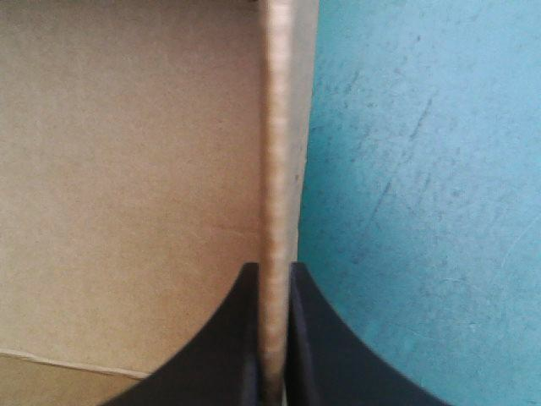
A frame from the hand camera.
> distance from camera to pixel (244, 319)? Use a full sentence.
Looking through the camera, pixel (244, 319) is about 8.7 centimetres away.
> I'd like the distance from the camera to pixel (465, 394). Use a full sentence.
From where the picture was taken, pixel (465, 394) is about 22.0 centimetres away.
> What's the range from the camera to pixel (135, 85)? Use a full sentence.
The z-distance from the camera to pixel (135, 85) is 16.7 centimetres.
> Looking at this photo, what's the depth of pixel (166, 244)? Use a full sentence.
The distance from the camera to pixel (166, 244) comes out to 18.6 centimetres.
> distance from pixel (166, 244) to pixel (244, 319)? Use a full sentence.
The vector from pixel (166, 244) to pixel (244, 319) has a length of 10.7 centimetres.
> Pixel (376, 393) is how far from the camera? Use a full sentence.
Pixel (376, 393) has a depth from the camera of 6.2 centimetres.
> Distance of pixel (465, 394) relative to pixel (376, 393)? Use a full sentence.
The distance of pixel (376, 393) from pixel (465, 394) is about 19.7 centimetres.
> Need depth of pixel (237, 331) from the camera. Use a full sentence.
The camera sees pixel (237, 331) at a depth of 8.3 centimetres.
